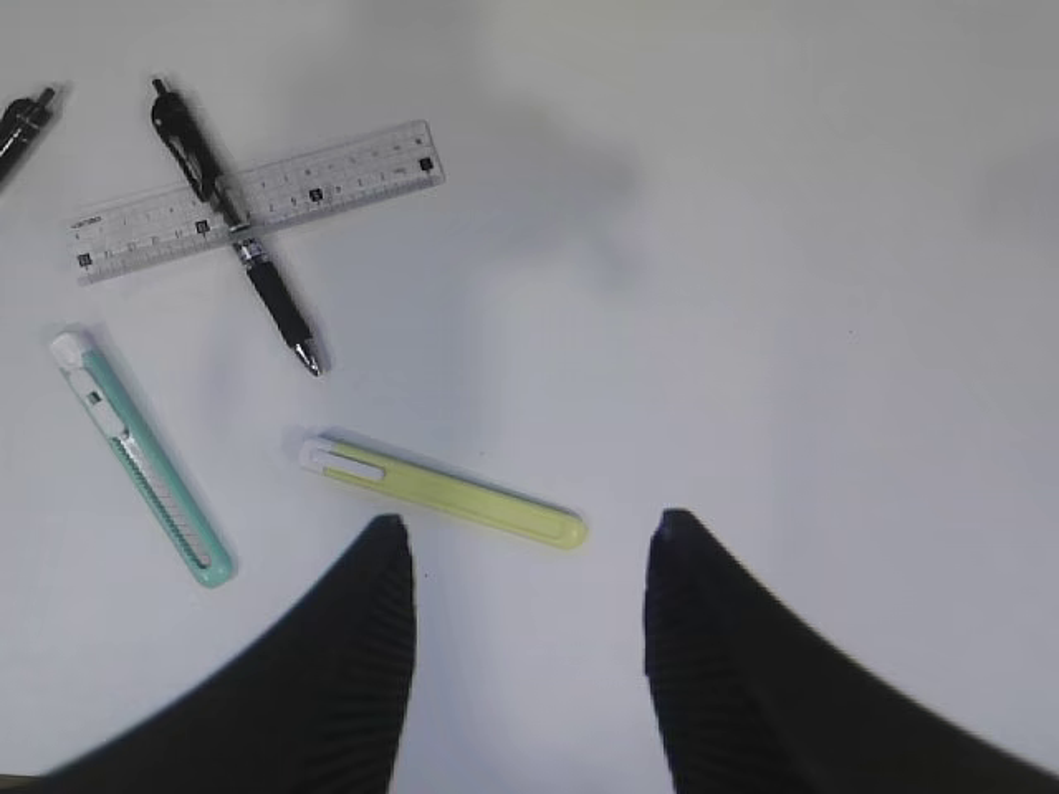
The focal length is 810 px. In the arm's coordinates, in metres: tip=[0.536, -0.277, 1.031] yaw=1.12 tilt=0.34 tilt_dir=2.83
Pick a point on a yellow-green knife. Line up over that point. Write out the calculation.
Yellow-green knife: at (406, 480)
Spot straight below the gripper: (540, 372)
Gap right in the picture ≈ -0.058 m
Gap up in the picture ≈ -0.045 m
Picture right, in the arm's axes = (cos(yaw), sin(yaw)) = (cos(1.12), sin(1.12)) = (0.436, 0.900)
Picture up, in the arm's axes = (-sin(yaw), cos(yaw)) = (-0.900, 0.436)
Move = gap right × picture right + gap up × picture up = -0.058 × (0.436, 0.900) + (-0.045) × (-0.900, 0.436) = (0.015, -0.072) m
Goal = tip + move = (0.536, -0.277) + (0.015, -0.072) = (0.551, -0.349) m
Length of the move = √(0.015² + (-0.072)²) = 0.074 m
Already lined up (within 0.02 m)? 0.074 ≥ 0.02, so no
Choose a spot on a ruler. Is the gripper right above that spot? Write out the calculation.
Ruler: at (126, 235)
Spot straight below the gripper: (540, 372)
Gap right in the picture ≈ -0.176 m
Gap up in the picture ≈ 0.060 m
Picture right, in the arm's axes = (cos(yaw), sin(yaw)) = (cos(1.12), sin(1.12)) = (0.436, 0.900)
Picture up, in the arm's axes = (-sin(yaw), cos(yaw)) = (-0.900, 0.436)
Move = gap right × picture right + gap up × picture up = -0.176 × (0.436, 0.900) + 0.060 × (-0.900, 0.436) = (-0.131, -0.132) m
Goal = tip + move = (0.536, -0.277) + (-0.131, -0.132) = (0.405, -0.409) m
Length of the move = √((-0.131)² + (-0.132)²) = 0.186 m
Lined up (within 0.02 m)? 0.186 ≥ 0.02, so no
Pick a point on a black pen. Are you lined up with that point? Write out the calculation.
Black pen: at (171, 116)
Spot straight below the gripper: (540, 372)
Gap right in the picture ≈ -0.160 m
Gap up in the picture ≈ 0.113 m
Picture right, in the arm's axes = (cos(yaw), sin(yaw)) = (cos(1.12), sin(1.12)) = (0.436, 0.900)
Picture up, in the arm's axes = (-sin(yaw), cos(yaw)) = (-0.900, 0.436)
Move = gap right × picture right + gap up × picture up = -0.160 × (0.436, 0.900) + 0.113 × (-0.900, 0.436) = (-0.171, -0.095) m
Goal = tip + move = (0.536, -0.277) + (-0.171, -0.095) = (0.365, -0.372) m
Length of the move = √((-0.171)² + (-0.095)²) = 0.196 m
Lined up (within 0.02 m)? 0.196 ≥ 0.02, so no
